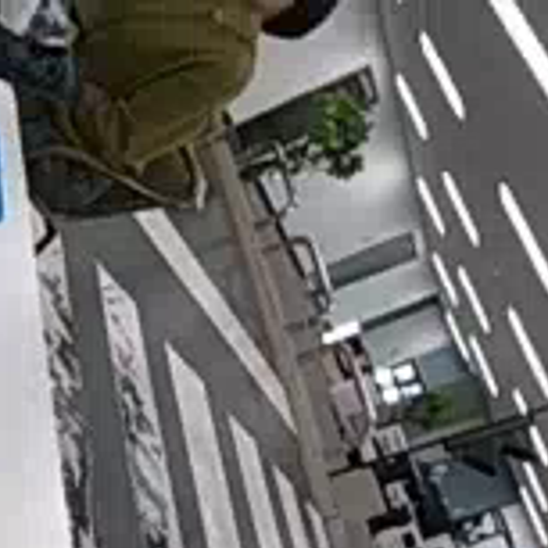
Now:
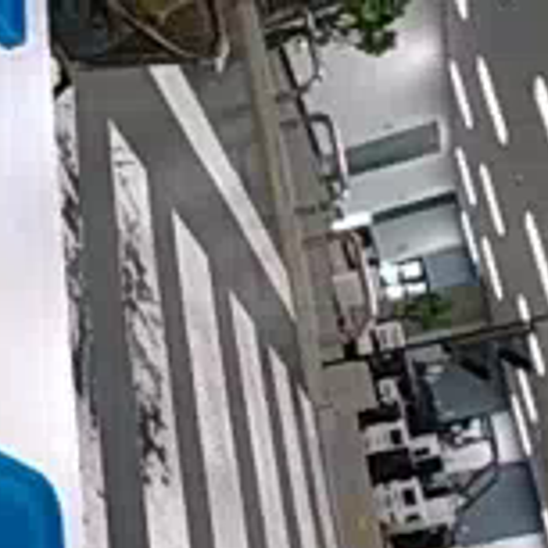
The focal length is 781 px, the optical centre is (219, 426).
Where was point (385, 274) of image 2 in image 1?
[379, 379]
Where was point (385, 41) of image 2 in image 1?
[352, 165]
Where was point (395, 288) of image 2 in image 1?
[392, 392]
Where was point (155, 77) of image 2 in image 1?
[139, 220]
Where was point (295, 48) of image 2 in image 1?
[269, 179]
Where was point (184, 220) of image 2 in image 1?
[177, 350]
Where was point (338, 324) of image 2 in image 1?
[339, 433]
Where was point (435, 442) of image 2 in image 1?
[448, 541]
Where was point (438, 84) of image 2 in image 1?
[408, 198]
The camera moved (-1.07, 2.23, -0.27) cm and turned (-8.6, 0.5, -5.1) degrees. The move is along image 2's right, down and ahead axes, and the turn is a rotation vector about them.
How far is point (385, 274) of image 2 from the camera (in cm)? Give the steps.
Match in image 1: (379, 379)
Lens distortion: small
With the camera's turn undone = (379, 379) rotated by (8.6, -0.5, 5.1) degrees = (384, 274)
Parallax in x = 384 - 385 = -1 px, too small to triangulate
Depth by eye: about 872.2 cm
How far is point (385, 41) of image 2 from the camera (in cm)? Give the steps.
Match in image 1: (352, 165)
Lens distortion: small
With the camera's turn undone = (352, 165) rotated by (8.6, -0.5, 5.1) degrees = (383, 41)
Parallax in x = 383 - 385 = -2 px, too small to triangulate
Depth by eye: about 785.8 cm
